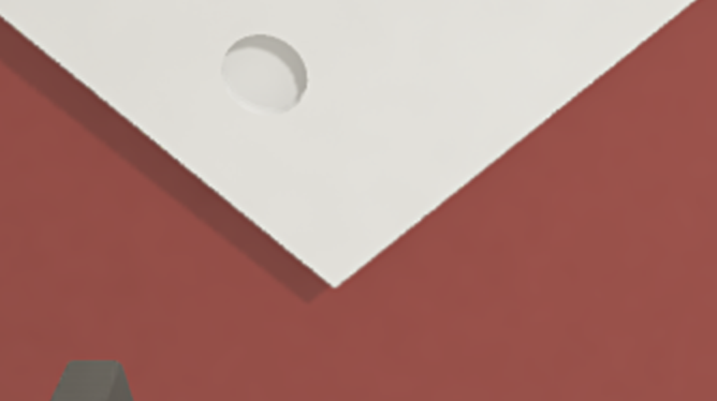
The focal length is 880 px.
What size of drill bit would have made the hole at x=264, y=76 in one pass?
1.6 cm
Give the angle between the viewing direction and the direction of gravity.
30°
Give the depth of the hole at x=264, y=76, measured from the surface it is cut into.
0.4 cm
